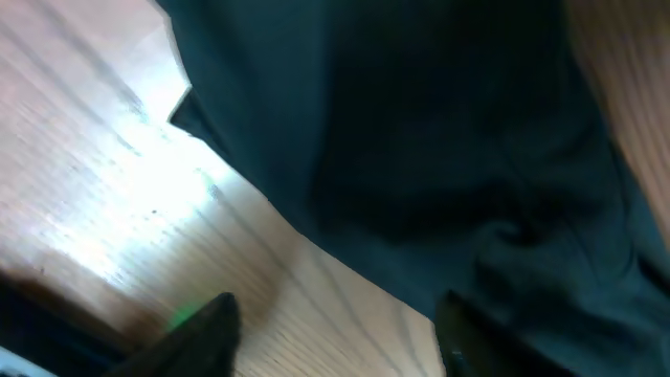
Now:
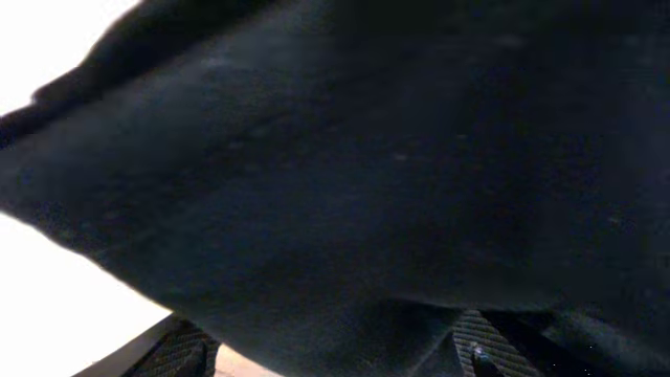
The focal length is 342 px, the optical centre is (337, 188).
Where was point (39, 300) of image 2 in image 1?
[130, 114]
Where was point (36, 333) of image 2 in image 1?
[117, 166]
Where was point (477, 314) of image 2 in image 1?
on the gripper
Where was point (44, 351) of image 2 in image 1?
[116, 197]
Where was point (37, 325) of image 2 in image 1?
[120, 152]
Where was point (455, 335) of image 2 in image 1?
on the gripper
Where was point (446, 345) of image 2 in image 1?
on the gripper
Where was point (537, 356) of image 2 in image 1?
on the gripper
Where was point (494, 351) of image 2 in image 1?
on the gripper
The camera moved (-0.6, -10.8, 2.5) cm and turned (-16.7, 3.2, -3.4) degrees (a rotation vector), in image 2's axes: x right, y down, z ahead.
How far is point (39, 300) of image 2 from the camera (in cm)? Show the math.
Same point in image 1: (130, 114)
Lens distortion: small
Without the rotation = (130, 114) rotated by (16.7, -3.2, 3.4) degrees = (83, -22)
Shift in y = -22 − 300 = -322 px
Pixels from centre = -22 − 188 = -210 px
Depth = (focal length × move down − pixels from centre × move ahead) ÷ shift = (342 × (-10.8) − (-210) × 2.5) ÷ (-322) = (-3693.6 − (-525)) ÷ (-322) = -3168.6 ÷ (-322) = 9.8 cm
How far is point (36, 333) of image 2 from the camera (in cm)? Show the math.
Same point in image 1: (117, 166)
Lens distortion: small
Without the rotation = (117, 166) rotated by (16.7, -3.2, 3.4) degrees = (76, 42)
Shift in y = 42 − 333 = -291 px
Pixels from centre = 42 − 188 = -146 px
Depth = (focal length × move down − pixels from centre × move ahead) ÷ shift = (342 × (-10.8) − (-146) × 2.5) ÷ (-291) = (-3693.6 − (-365)) ÷ (-291) = -3328.6 ÷ (-291) = 11.4 cm
